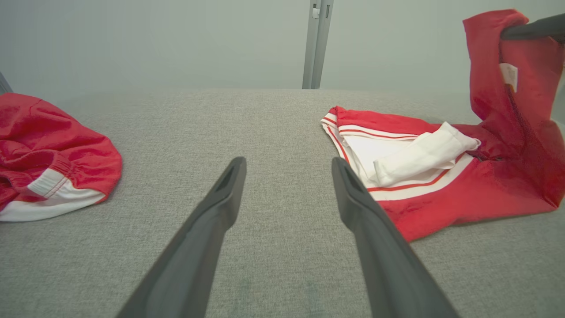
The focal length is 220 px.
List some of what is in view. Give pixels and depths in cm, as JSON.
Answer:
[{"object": "small white label", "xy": [510, 76], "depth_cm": 21.3}]

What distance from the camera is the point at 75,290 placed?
0.479 feet

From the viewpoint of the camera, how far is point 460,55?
0.746 meters

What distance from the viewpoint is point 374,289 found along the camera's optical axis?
0.064 metres

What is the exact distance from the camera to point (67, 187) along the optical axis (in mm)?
181

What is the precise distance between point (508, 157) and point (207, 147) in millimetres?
368

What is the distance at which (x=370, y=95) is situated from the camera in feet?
1.434

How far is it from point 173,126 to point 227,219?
0.263 m

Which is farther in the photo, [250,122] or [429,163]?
[250,122]

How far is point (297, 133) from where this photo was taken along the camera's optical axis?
0.297m

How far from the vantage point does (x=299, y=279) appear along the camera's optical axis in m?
0.162

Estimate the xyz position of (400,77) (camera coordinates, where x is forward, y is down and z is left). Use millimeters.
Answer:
(784, -272, -437)

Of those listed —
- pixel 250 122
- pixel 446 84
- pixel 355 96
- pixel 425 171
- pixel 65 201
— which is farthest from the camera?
pixel 446 84

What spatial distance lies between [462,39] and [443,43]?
67 mm

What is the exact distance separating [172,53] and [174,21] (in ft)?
0.296

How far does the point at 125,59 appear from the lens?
660 millimetres

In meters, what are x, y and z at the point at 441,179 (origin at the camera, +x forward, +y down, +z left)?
(0.223, 0.029, -0.169)
